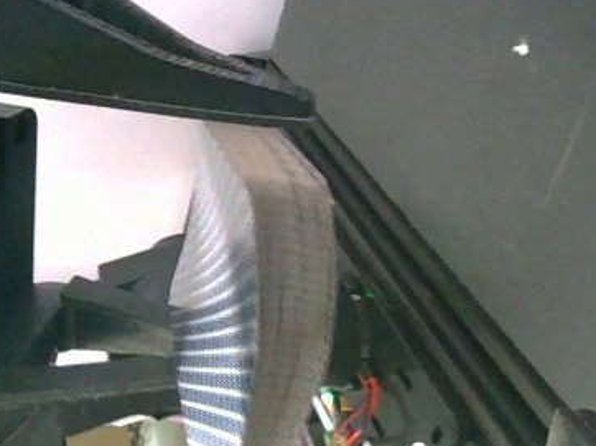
Quick check: how far is point column 30, row 325 from point column 442, row 211?
A. 17 inches B. 9 inches
=> B
Tell me how far into the scene point column 404, row 433 sits, measured from the camera.
A. 14 inches B. 51 inches C. 26 inches
=> A
I'd like the distance from the camera to point column 12, row 430. No need to be exact.
=> 3 inches
So how far away from us is point column 349, row 236 in this picture?
A. 8 inches B. 16 inches C. 4 inches
=> B
What distance is there between point column 404, row 433 and point column 519, row 443?
A. 5 inches B. 1 inch C. 3 inches D. 2 inches
=> C
Point column 349, row 236 and point column 12, row 430: distance?
A. 13 inches B. 9 inches C. 20 inches
=> A
